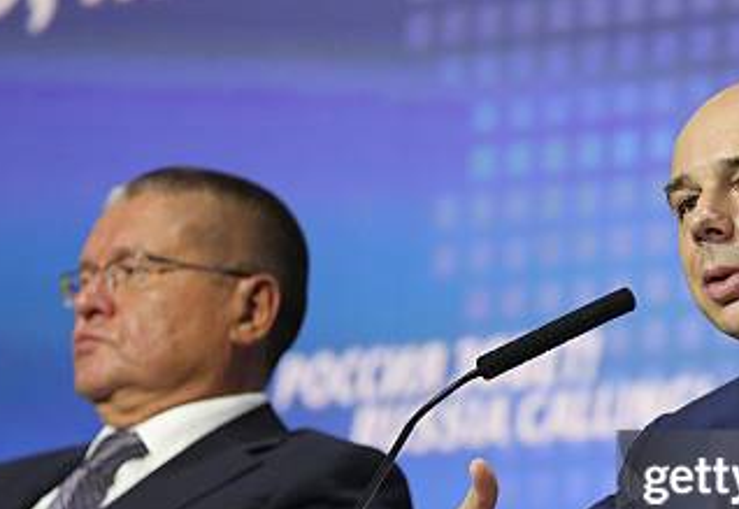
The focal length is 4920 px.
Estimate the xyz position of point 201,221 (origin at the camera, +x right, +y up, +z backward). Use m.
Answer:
(-0.30, 0.06, -8.88)

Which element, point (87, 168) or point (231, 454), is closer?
point (231, 454)

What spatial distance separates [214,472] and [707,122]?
172 centimetres

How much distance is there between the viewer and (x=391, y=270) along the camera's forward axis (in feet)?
30.6

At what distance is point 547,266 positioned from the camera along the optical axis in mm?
8957

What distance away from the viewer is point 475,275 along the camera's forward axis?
29.9 ft

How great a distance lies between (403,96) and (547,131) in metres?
0.46

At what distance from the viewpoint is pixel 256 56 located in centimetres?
980

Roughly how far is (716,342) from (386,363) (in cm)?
81

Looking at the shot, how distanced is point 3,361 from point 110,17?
2.45 ft

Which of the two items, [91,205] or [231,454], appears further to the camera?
[91,205]

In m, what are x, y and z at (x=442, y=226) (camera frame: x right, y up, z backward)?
(0.14, 0.05, -9.24)

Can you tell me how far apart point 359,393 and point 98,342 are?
2.34 ft

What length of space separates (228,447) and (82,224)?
1.65 meters

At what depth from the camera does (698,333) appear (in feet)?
28.6

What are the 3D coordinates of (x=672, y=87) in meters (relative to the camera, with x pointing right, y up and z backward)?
(0.55, 0.30, -8.88)

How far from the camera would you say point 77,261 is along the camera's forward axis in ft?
32.5

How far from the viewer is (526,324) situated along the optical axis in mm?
8940

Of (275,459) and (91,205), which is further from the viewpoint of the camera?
(91,205)

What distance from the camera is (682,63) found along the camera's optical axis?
8.88 metres

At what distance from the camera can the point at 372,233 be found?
9.40 metres
